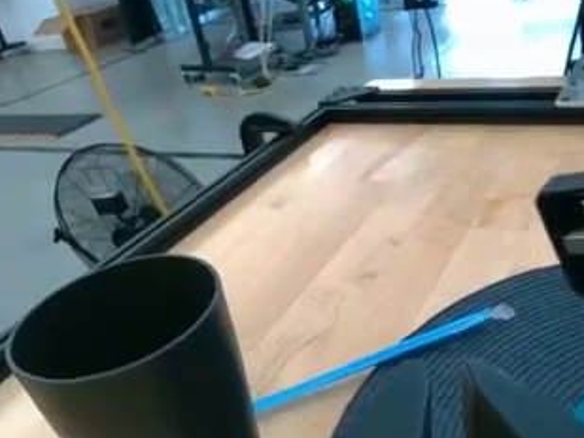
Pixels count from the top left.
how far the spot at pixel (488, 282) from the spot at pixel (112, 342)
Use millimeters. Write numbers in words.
Two hundred fifty-five millimetres
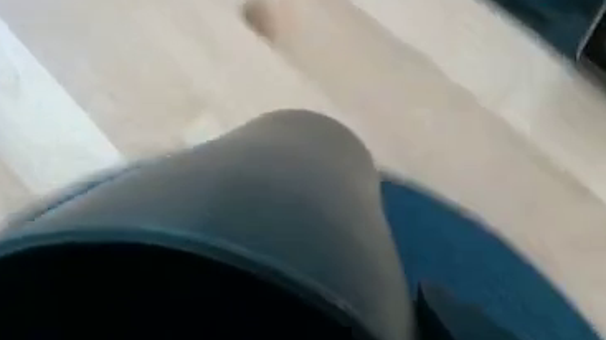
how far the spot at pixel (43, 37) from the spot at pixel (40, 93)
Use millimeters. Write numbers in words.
Thirty-five millimetres
